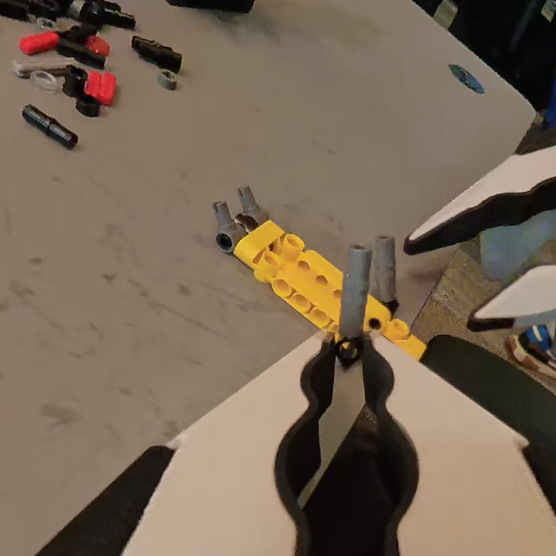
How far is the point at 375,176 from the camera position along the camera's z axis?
28.8cm

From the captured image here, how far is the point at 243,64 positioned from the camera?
0.30 metres

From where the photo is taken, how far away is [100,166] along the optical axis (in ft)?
0.67

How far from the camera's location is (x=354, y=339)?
14.7cm

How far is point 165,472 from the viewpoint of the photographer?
88 mm

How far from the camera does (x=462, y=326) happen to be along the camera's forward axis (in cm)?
159.5

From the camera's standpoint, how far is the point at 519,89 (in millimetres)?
1860

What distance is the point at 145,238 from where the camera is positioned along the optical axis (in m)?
0.19

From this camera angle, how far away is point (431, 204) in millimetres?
295
